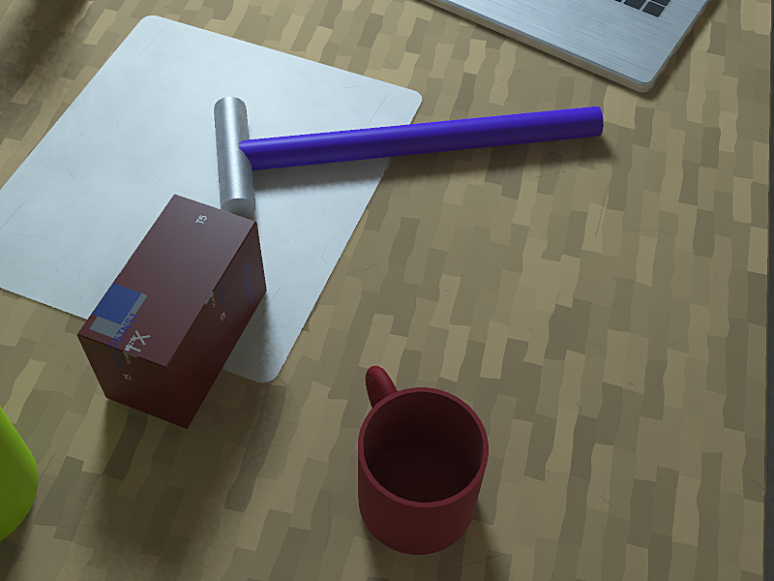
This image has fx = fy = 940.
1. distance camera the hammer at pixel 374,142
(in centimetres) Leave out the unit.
75.9
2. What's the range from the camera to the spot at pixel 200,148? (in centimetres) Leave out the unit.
78.2
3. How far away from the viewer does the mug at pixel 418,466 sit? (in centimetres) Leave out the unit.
62.2
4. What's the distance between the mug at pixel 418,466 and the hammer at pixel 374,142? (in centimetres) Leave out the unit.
27.3
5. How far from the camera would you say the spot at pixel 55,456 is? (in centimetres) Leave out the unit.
62.5
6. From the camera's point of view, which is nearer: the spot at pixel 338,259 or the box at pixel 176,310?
box at pixel 176,310
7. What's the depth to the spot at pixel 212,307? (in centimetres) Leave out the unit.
60.8
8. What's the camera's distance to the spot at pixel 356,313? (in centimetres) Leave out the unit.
69.4
